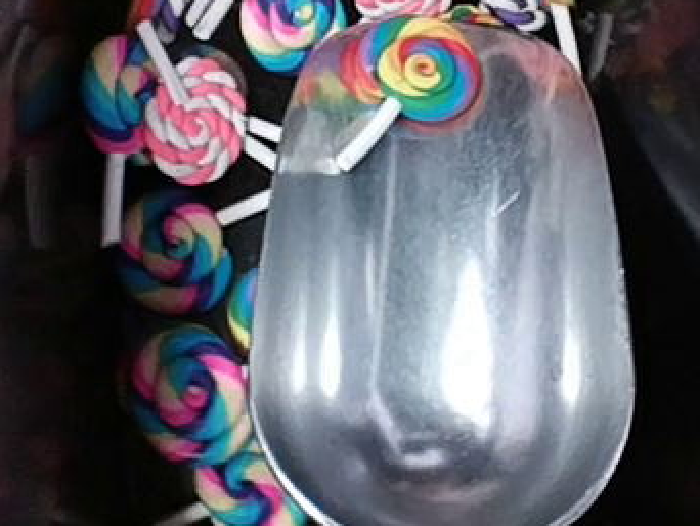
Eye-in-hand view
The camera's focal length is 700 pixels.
Let me check the distance from point (56, 436) to point (522, 23). (Unit: inches) Return JSON.
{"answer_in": 4.7}
i need the depth for point (426, 479)
(Unit: inches) Return JSON.
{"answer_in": 3.7}
Which of these is closer to the viewer: point (56, 436) or point (522, 23)? Return JSON.
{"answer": "point (56, 436)"}
camera to point (635, 185) distance pls
(Unit: inches) Return JSON.
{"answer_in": 4.7}
What is the distance between the camera and point (639, 211), in inches? Return JSON.
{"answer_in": 4.6}
Does the gap between the lens and point (572, 355) exceed 2 inches? Return JSON.
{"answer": true}
Is it more than 3 inches from the camera to point (101, 318)? Return JSON.
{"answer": true}
How much distance lies between point (101, 318) and point (635, 185), point to point, in inches? Return JSON.
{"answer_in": 4.2}
